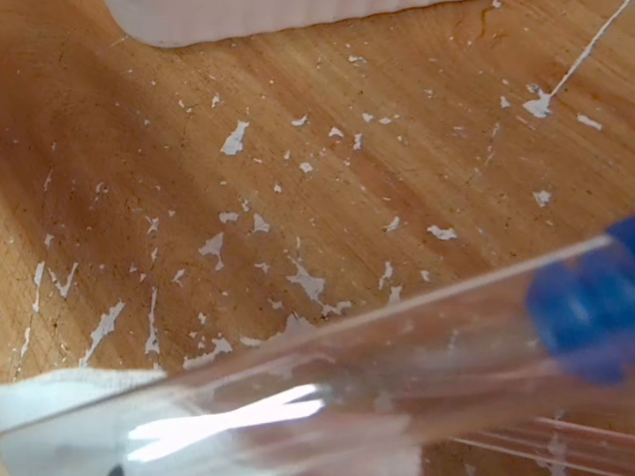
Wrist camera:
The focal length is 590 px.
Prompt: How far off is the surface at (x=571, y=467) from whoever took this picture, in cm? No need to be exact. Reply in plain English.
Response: That's 26 cm.

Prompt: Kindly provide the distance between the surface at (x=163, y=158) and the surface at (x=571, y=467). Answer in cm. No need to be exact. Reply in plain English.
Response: It's about 20 cm.

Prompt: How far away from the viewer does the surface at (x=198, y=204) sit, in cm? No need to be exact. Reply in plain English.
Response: 29 cm.

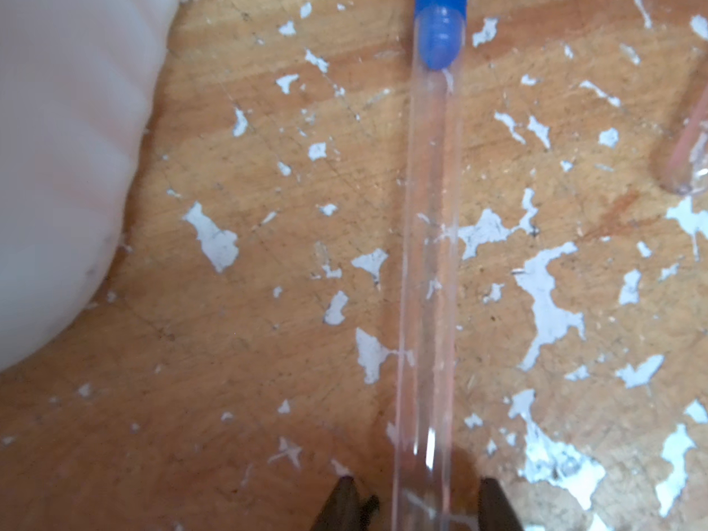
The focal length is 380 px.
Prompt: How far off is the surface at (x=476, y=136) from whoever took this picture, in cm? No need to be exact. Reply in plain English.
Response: That's 11 cm.

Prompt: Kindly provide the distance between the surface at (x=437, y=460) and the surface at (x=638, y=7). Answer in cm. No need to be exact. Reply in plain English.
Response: It's about 14 cm.

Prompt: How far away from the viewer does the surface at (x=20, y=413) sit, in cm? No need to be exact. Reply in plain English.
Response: 11 cm.

